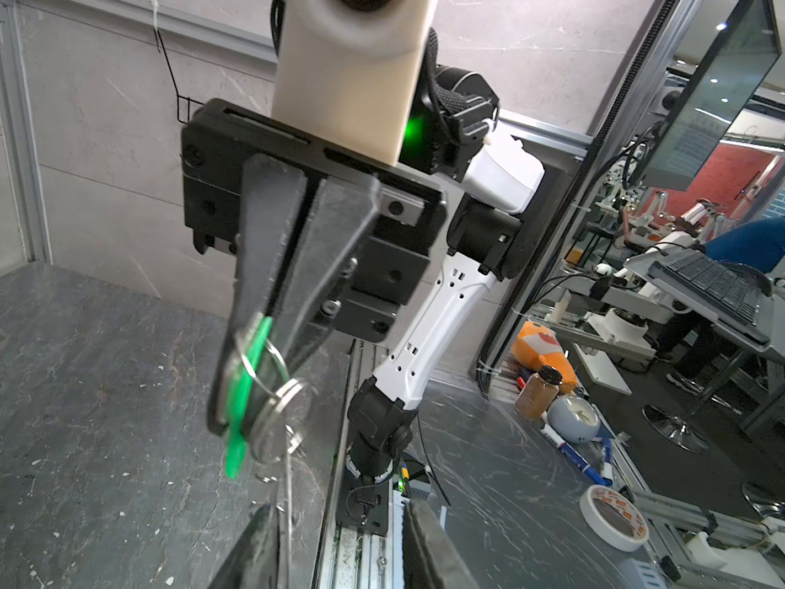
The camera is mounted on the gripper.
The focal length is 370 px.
- To push the green tag at column 235, row 455 off the farther of the photo's left and right edges, which side of it do I poke, right or left?
A. right
B. left
- B.
- If the green tag at column 235, row 455 were pushed a little toward the right edge of the frame, would it get farther from the centre?
A. no
B. yes
- A.
